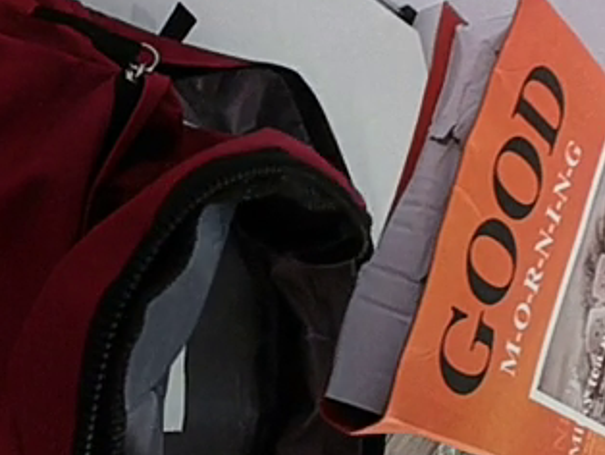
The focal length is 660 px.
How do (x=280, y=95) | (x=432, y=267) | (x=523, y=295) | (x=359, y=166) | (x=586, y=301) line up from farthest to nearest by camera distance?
(x=359, y=166)
(x=280, y=95)
(x=586, y=301)
(x=523, y=295)
(x=432, y=267)

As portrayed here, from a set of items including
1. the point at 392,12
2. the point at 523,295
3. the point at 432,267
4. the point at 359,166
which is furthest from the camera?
the point at 392,12

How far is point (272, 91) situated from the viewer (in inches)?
15.23

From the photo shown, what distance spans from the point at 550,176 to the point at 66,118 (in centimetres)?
18.0

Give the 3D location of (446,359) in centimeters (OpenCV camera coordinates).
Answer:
(4.8, 4.3, 21.2)

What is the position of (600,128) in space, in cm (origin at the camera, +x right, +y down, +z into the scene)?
(12.8, -4.3, 26.1)

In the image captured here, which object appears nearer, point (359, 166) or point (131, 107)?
point (131, 107)

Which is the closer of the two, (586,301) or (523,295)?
(523,295)

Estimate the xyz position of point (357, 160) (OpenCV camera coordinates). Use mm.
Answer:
(56, -67, 666)

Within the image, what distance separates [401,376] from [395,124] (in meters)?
0.605

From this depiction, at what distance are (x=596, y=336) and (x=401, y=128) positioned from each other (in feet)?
1.736

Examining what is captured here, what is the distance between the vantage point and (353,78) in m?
0.704

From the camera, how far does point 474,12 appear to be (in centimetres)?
90.8

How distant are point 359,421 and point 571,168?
0.134 meters

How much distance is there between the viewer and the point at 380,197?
2.284 ft

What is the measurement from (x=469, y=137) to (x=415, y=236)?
0.038 metres

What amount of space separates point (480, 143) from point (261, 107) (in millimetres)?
205

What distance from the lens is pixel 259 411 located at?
16.66 inches

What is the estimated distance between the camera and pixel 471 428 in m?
0.223

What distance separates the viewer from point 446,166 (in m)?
0.214

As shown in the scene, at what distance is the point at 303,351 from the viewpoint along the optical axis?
1.383 feet

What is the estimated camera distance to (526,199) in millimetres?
236
